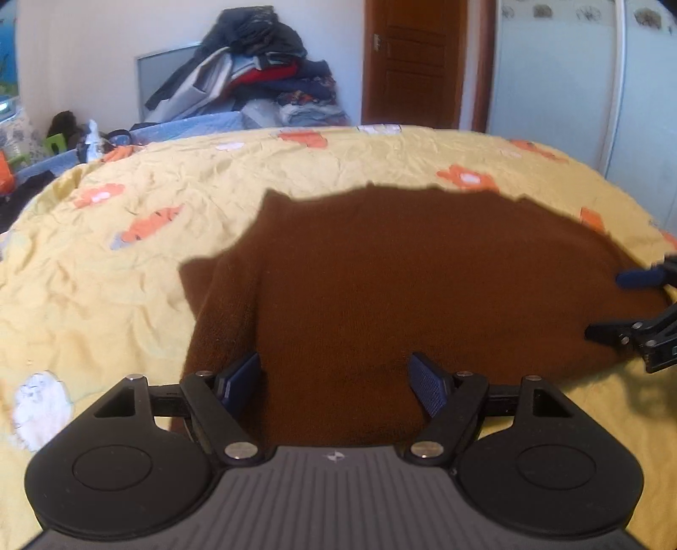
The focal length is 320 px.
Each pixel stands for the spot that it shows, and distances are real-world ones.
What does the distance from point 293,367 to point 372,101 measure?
2.525 metres

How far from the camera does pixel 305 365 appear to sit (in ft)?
0.493

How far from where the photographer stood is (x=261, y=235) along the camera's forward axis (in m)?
0.256

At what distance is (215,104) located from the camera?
1541 millimetres

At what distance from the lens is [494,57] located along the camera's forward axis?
1.099 metres

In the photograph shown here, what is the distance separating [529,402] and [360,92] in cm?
256.9

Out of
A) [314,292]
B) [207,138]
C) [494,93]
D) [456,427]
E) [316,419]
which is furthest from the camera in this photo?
[494,93]

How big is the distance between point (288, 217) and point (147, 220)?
6.78 inches

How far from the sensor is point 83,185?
16.68 inches

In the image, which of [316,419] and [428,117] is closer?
[316,419]

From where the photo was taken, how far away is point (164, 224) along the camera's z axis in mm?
300

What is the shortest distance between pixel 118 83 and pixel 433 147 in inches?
103.11

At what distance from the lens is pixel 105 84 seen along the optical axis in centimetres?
167.5

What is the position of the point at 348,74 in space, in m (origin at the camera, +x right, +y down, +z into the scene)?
(0.106, -1.584, 2.038)

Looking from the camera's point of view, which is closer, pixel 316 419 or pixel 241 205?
pixel 316 419

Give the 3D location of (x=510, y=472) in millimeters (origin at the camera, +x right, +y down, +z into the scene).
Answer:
(35, 38, 48)

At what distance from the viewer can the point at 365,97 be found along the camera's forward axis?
2162 millimetres

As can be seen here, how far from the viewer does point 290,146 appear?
51.6cm

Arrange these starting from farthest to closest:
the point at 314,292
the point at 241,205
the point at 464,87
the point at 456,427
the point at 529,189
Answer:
the point at 464,87
the point at 529,189
the point at 241,205
the point at 314,292
the point at 456,427

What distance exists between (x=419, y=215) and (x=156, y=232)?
266mm

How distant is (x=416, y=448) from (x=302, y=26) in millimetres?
2558

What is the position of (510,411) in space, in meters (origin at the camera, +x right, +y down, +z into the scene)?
(0.054, 0.040, 0.081)

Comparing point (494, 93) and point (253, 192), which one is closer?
point (253, 192)
